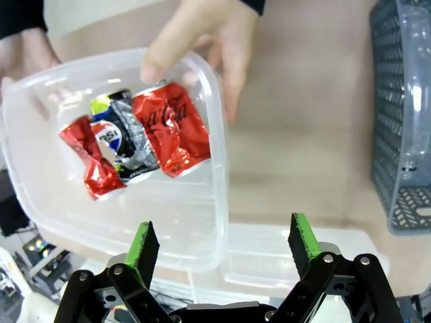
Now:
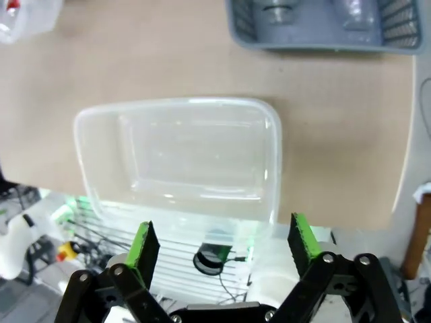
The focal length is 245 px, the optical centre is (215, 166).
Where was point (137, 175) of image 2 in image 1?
[232, 272]
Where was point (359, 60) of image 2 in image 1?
out of view
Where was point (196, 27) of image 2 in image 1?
[318, 154]
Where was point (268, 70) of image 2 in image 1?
[376, 200]
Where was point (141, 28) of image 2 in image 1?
[252, 142]
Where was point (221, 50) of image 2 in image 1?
[340, 180]
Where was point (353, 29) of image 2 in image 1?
out of view
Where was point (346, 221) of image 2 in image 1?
[400, 293]
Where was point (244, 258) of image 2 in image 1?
hidden
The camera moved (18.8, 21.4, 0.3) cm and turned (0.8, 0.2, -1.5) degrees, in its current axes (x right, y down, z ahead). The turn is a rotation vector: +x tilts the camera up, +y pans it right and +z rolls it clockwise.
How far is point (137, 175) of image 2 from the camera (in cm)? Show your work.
In image 1: (232, 272)
Lens distortion: too large to triangulate
Estimated depth ≈ 47.9 cm
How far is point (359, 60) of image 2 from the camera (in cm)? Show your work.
In image 1: out of view, so can't triangulate
Estimated depth ≈ 29.8 cm
